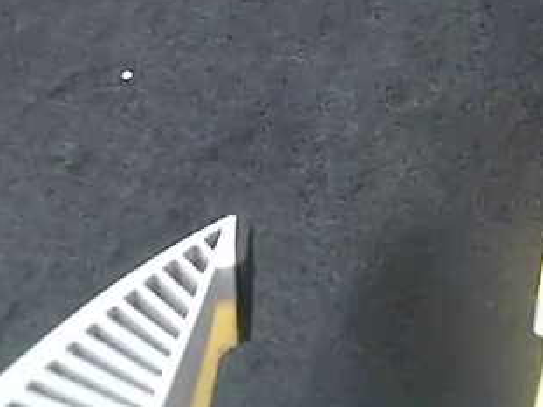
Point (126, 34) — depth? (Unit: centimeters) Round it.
Roughly 18 centimetres from the viewpoint.
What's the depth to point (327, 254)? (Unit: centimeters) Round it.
Approximately 17 centimetres.
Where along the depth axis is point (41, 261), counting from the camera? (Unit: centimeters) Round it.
That's 18 centimetres.
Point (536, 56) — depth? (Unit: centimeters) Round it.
Its depth is about 17 centimetres.
